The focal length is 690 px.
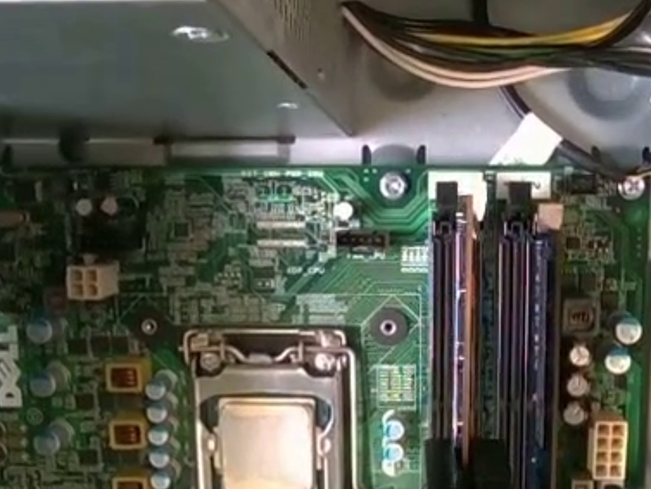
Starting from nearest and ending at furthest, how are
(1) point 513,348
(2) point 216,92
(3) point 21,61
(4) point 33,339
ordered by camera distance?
(3) point 21,61
(2) point 216,92
(1) point 513,348
(4) point 33,339

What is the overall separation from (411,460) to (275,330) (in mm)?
60

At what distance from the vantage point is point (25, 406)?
0.229m

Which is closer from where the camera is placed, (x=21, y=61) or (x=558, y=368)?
(x=21, y=61)

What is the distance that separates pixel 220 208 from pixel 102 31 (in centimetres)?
13.5

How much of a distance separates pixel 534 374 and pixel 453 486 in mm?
65

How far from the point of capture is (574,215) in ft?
0.665

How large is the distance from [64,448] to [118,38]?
0.586 ft

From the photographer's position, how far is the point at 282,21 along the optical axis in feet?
0.337

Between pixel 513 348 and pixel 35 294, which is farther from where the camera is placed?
pixel 35 294

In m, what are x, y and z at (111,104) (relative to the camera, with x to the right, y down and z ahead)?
(-0.043, -0.028, 0.147)

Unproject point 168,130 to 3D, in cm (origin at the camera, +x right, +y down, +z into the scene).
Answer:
(-4.4, -3.2, 20.1)

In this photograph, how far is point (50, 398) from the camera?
22.7 centimetres

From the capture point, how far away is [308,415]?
212 mm

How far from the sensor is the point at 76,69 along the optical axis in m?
0.108

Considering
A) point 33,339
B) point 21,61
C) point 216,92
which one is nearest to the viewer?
point 21,61

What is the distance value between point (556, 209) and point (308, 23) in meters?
0.090

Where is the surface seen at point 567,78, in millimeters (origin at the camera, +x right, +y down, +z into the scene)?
(76, -52, 209)

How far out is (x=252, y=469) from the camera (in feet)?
0.707

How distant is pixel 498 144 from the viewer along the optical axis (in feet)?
0.693

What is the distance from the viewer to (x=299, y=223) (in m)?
0.213

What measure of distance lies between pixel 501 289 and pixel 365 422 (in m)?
0.061
